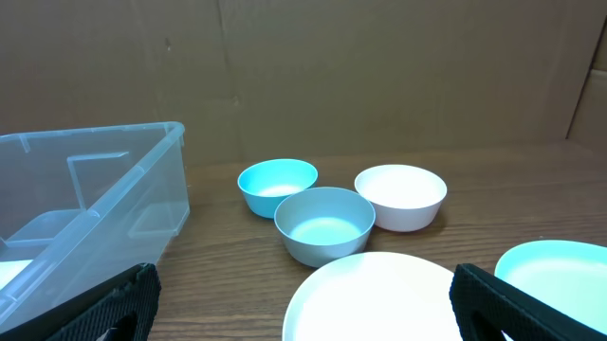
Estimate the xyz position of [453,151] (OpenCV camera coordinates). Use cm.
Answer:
(30.4, -3.6, 61.0)

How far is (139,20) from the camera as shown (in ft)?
1.706

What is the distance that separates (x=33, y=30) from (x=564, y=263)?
2.759 ft

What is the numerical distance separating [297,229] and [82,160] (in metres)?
0.331

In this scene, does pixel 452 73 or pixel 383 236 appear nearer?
pixel 383 236

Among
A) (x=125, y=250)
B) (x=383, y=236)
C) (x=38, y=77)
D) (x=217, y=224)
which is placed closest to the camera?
(x=125, y=250)

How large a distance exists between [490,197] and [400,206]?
138 millimetres

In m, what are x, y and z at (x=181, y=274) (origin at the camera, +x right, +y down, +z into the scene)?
(-0.139, 0.123, 0.359)

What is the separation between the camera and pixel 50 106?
0.589m

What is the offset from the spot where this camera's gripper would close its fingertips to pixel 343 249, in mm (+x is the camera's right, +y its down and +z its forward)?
(46, 51, 232)

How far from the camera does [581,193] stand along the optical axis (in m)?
0.445

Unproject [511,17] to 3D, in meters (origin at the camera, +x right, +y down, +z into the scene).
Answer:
(0.359, -0.259, 0.519)

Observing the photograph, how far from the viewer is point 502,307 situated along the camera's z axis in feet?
0.235

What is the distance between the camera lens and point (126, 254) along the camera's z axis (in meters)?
0.296

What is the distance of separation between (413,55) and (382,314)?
1.445 feet

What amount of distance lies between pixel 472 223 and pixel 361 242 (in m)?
0.170

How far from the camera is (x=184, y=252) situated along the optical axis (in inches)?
15.50

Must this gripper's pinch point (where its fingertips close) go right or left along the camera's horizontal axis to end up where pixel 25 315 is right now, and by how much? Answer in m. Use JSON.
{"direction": "left", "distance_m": 0.159}

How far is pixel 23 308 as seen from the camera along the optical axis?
17.5 cm

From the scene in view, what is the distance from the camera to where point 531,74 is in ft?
1.839

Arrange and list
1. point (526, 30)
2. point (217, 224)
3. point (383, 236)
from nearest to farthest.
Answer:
point (383, 236), point (217, 224), point (526, 30)

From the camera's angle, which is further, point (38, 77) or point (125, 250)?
point (38, 77)

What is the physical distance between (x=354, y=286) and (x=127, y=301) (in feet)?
0.895

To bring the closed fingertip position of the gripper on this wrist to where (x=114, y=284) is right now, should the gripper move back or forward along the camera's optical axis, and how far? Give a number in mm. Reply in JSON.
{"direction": "back", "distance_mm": 18}

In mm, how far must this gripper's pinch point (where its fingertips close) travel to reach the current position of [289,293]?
247

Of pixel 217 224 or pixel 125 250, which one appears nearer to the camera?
pixel 125 250

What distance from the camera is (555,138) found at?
618 mm
